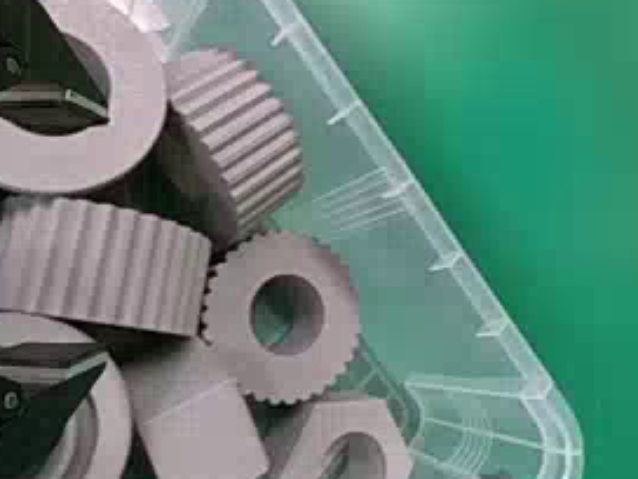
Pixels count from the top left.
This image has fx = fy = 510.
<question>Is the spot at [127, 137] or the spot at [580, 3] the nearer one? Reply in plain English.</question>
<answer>Of the spot at [127, 137] and the spot at [580, 3], the lower depth value goes to the spot at [127, 137].</answer>
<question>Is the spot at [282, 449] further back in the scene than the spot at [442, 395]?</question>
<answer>No.</answer>
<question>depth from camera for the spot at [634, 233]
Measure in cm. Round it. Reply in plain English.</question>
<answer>The spot at [634, 233] is at a depth of 58cm.</answer>
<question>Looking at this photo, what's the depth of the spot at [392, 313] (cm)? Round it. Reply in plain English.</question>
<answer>The depth at the spot at [392, 313] is 34cm.</answer>
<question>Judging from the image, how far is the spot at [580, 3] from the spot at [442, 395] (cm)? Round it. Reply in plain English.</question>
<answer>The real-world distance between the spot at [580, 3] and the spot at [442, 395] is approximately 51cm.</answer>
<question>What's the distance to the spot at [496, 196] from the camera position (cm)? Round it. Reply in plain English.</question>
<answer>The spot at [496, 196] sits 49cm from the camera.</answer>
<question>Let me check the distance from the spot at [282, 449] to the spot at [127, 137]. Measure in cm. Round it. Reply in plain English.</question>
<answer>The distance from the spot at [282, 449] to the spot at [127, 137] is 20cm.</answer>
